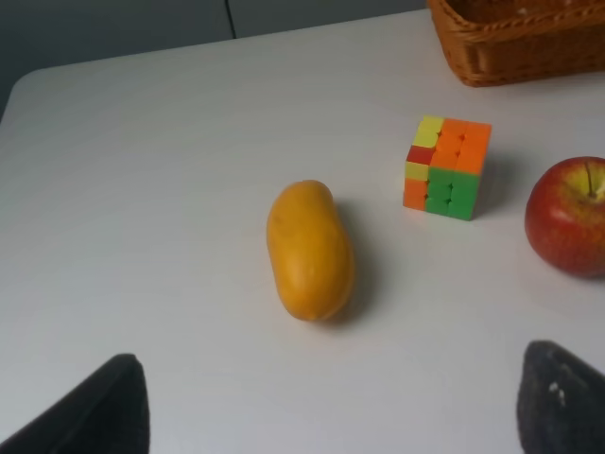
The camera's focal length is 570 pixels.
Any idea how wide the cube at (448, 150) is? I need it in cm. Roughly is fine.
6 cm.
